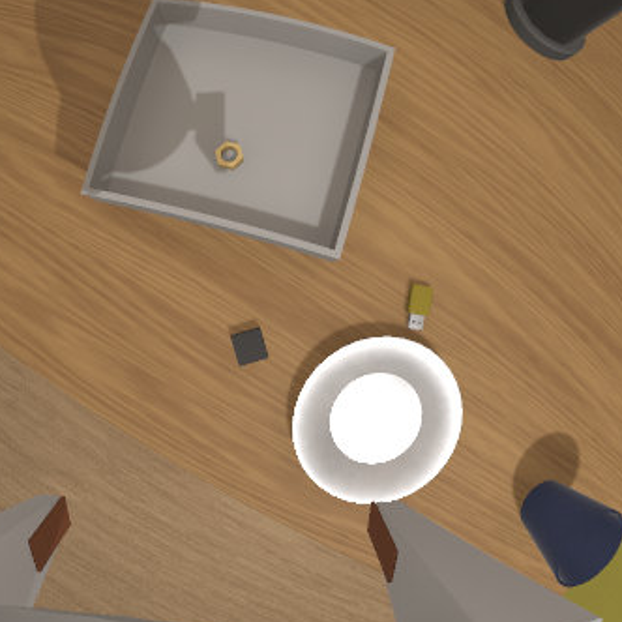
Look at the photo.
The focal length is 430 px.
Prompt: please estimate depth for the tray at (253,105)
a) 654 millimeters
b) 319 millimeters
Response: b

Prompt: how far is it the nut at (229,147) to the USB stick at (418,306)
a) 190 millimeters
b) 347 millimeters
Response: a

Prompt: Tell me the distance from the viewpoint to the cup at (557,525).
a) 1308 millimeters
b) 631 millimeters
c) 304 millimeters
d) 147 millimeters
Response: c

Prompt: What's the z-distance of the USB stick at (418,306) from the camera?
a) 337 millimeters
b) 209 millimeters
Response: a

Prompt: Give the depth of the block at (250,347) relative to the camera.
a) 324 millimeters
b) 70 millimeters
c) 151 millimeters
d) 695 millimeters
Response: a

